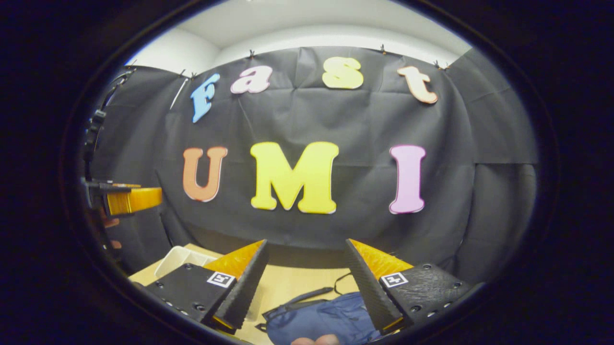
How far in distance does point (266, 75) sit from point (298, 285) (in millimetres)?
1122

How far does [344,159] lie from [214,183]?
1.944 ft

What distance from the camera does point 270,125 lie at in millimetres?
607

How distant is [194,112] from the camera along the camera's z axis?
2.144ft

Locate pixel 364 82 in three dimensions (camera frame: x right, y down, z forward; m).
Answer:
(0.271, -0.531, 0.522)

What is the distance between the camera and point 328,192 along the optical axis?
1.944ft

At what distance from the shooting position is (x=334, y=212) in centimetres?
59.1

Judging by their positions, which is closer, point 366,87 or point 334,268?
point 366,87

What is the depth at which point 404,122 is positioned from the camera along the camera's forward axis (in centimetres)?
50.8

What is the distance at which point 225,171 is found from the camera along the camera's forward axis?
0.655m

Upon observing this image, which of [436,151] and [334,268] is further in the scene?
[334,268]

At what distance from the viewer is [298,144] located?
0.595 meters

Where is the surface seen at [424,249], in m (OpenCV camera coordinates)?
(0.569, 0.334, 0.525)

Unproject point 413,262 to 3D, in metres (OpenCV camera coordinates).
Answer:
(0.536, 0.418, 0.548)

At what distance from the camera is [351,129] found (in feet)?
1.832

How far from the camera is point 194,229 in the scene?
703mm

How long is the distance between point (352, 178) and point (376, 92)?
0.450 m

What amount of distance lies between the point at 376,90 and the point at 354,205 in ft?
1.884

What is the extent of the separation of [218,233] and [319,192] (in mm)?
552

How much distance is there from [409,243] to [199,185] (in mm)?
1054
